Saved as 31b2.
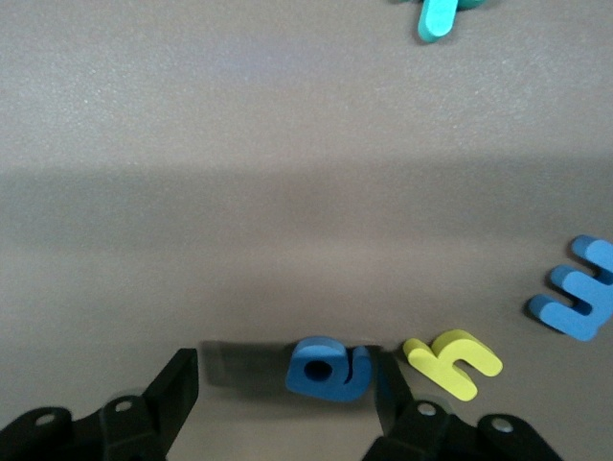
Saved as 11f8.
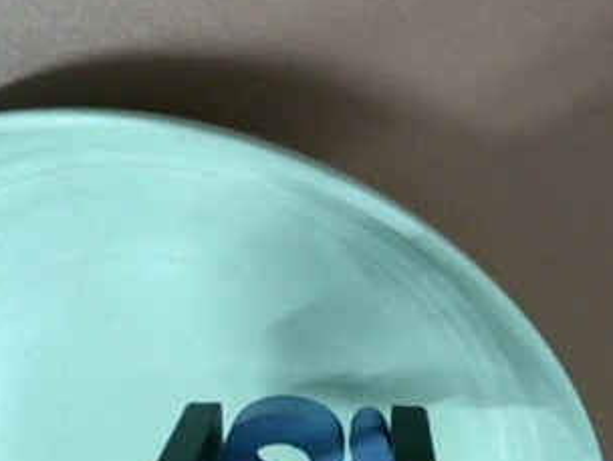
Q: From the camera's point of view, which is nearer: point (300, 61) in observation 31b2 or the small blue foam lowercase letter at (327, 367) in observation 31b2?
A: point (300, 61) in observation 31b2
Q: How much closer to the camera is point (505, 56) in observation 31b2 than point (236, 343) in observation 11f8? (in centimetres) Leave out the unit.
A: 5.6
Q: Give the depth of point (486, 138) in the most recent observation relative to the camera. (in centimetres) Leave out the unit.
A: 15.2
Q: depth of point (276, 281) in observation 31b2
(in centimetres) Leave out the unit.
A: 14.7
